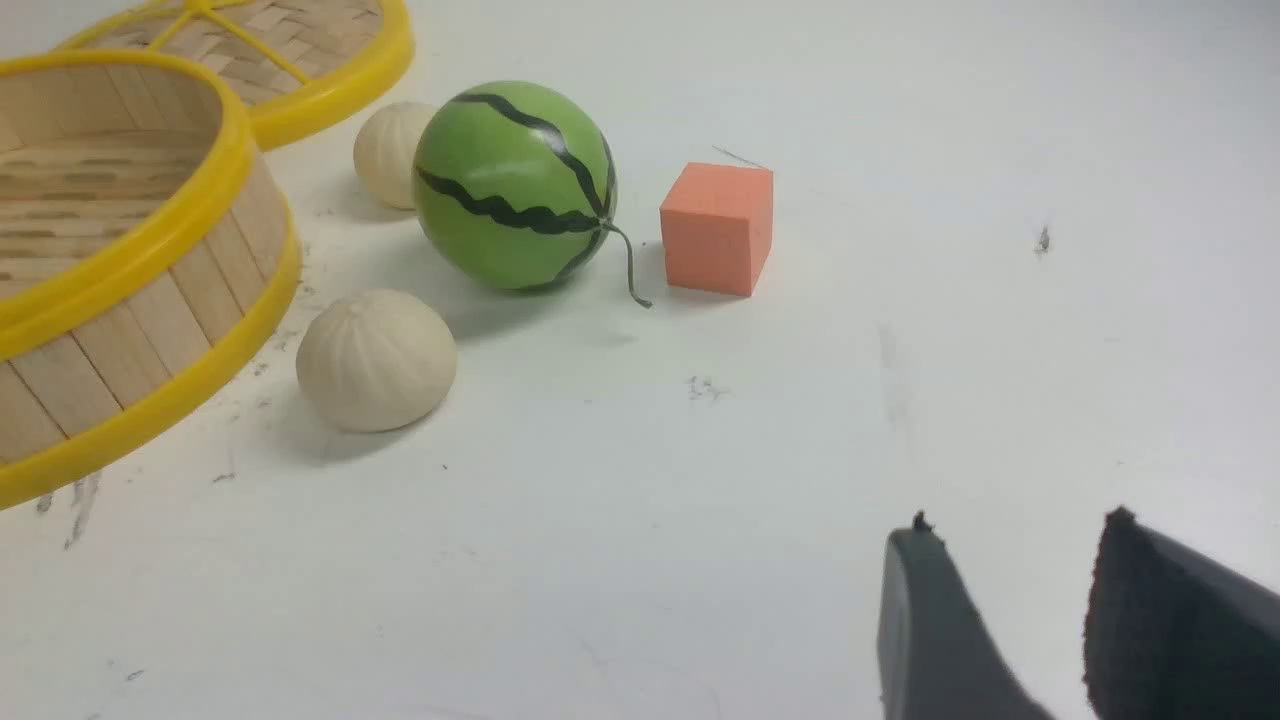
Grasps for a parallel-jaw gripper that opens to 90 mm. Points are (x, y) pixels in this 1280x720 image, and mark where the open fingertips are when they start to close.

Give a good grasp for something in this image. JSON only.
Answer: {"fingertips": [[276, 398], [488, 383]]}

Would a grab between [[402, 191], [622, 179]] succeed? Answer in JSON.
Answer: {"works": true}

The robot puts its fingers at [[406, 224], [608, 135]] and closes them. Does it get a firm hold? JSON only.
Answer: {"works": true}

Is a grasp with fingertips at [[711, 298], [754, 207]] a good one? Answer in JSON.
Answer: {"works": true}

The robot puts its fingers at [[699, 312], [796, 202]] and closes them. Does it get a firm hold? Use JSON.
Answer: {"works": true}

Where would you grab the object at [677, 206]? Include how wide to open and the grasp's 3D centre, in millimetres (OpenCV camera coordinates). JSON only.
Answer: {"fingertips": [[654, 238], [794, 259]], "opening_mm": 57, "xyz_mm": [25, -50, 354]}

